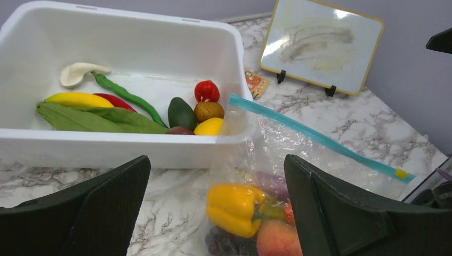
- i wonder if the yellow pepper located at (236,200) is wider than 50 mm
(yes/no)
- yes
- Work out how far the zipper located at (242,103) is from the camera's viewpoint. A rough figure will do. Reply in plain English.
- The zipper located at (242,103) appears at a camera distance of 31 cm.
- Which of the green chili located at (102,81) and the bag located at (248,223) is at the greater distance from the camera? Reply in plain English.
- Comparing how far the green chili located at (102,81) and the bag located at (248,223) are from the camera, the farther is the green chili.
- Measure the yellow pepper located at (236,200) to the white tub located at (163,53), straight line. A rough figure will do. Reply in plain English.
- The Euclidean distance from the yellow pepper located at (236,200) to the white tub located at (163,53) measures 39 cm.
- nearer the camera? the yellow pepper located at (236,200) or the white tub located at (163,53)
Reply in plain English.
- Measured from the camera, the closer of the yellow pepper located at (236,200) and the white tub located at (163,53) is the yellow pepper.
